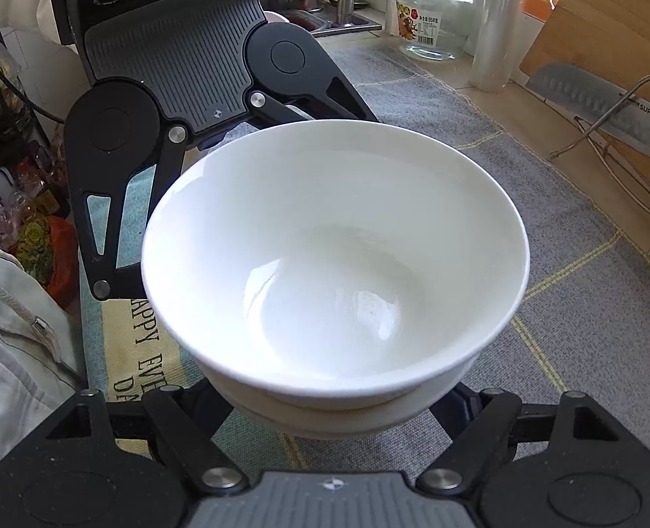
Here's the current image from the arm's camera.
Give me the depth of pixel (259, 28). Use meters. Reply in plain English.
Looking through the camera, pixel (259, 28) is about 0.145 meters away.

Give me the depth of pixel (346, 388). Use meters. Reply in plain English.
Looking through the camera, pixel (346, 388) is about 0.066 meters away.

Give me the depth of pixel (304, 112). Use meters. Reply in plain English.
Looking through the camera, pixel (304, 112) is about 0.169 meters away.

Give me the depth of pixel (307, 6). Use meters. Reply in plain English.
Looking through the camera, pixel (307, 6) is about 0.645 meters away.

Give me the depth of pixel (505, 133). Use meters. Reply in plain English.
Looking through the camera, pixel (505, 133) is about 0.332 meters away.

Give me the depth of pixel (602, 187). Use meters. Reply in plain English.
Looking through the camera, pixel (602, 187) is about 0.294 meters away.

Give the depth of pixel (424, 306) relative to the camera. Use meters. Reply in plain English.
The distance between the lens and pixel (424, 306) is 0.123 meters.

